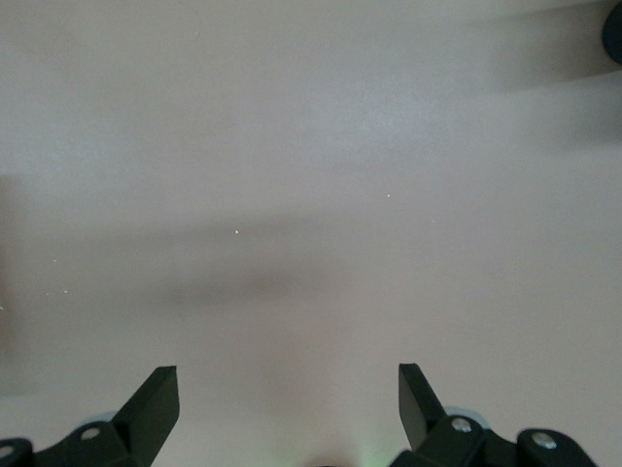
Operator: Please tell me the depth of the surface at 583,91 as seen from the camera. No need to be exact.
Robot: Close to 55cm.
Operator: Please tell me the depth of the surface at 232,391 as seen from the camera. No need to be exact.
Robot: Close to 66cm.
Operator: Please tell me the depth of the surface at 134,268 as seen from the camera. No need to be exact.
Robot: Close to 62cm.
